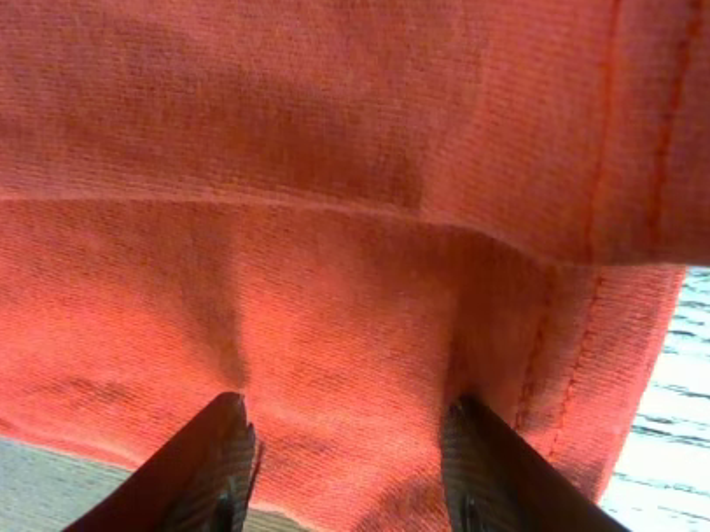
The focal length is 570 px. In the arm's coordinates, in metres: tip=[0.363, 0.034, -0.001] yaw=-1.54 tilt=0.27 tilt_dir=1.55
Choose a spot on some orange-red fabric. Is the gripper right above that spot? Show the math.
Orange-red fabric: pixel (317, 154)
Where the gripper would land: (350, 405)
Error right in the picture ≈ -0.006 m
Error up in the picture ≈ 0.045 m
Picture right, in the arm's axes = (cos(yaw), sin(yaw)) = (cos(-1.54), sin(-1.54)) = (0.031, -1.000)
Picture up, in the arm's axes = (-sin(yaw), cos(yaw)) = (1.000, 0.031)
Move = error right × picture right + error up × picture up = -0.006 × (0.031, -1.000) + 0.045 × (1.000, 0.031) = (0.045, 0.007) m
Goal = tip + move = (0.363, 0.034) + (0.045, 0.007) = (0.408, 0.041) m
Length of the move = √(0.045² + 0.007²) = 0.046 m
Lined up (within 0.02 m)? 0.046 ≥ 0.02, so no
